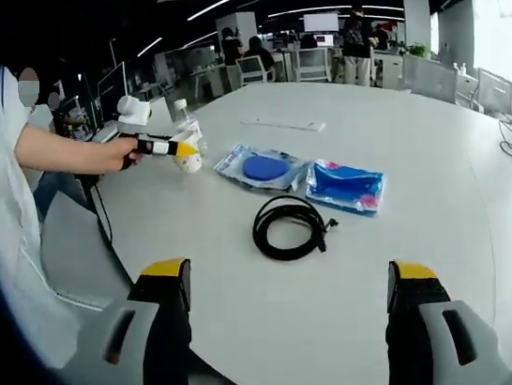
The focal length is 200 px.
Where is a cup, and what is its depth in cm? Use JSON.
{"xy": [190, 161], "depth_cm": 41.4}
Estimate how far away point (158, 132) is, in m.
1.896
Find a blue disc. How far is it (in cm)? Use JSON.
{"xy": [263, 169], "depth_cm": 41.9}
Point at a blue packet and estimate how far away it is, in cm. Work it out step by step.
Pixel: (346, 187)
Edges: (305, 179), (382, 195)
Span in the image = √((382 − 305)² + (195 − 179)²) = 79 px
Physical span ≈ 14.0 cm
Depth = focal length × physical span ÷ span in the image = 200 × 14.0 ÷ 79 = 35.4 cm
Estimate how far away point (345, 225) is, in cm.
29.3
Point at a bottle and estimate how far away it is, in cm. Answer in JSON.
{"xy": [187, 120], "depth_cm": 43.7}
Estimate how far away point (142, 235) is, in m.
0.320
